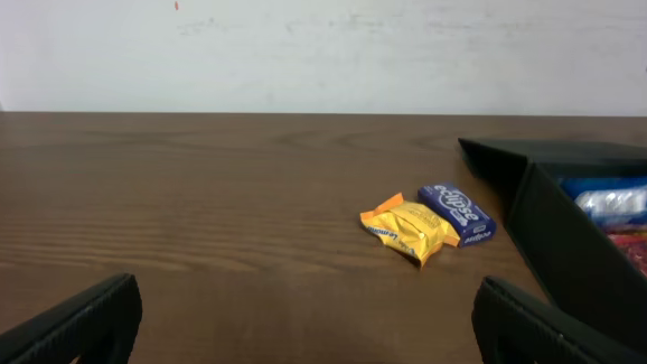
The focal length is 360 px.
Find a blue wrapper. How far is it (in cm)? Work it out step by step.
Location: (441, 196)
Opposite edges: (434, 185), (482, 240)
Size in the image = √((482 - 434)² + (240 - 185)²) = 73 px
Actual size ≈ 7.1 cm
Depth = focal length × actual size / size in the image = 360 × 7.1 / 73 = 35.0 cm
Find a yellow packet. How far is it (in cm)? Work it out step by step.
Location: (406, 225)
Opposite edges: (394, 249), (425, 206)
Size in the image = √((425 - 394)² + (249 - 206)²) = 53 px
Actual size ≈ 5.1 cm
Depth = focal length × actual size / size in the image = 360 × 5.1 / 53 = 34.6 cm
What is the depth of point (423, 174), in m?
0.453
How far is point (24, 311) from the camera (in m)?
0.281
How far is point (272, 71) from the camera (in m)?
0.583
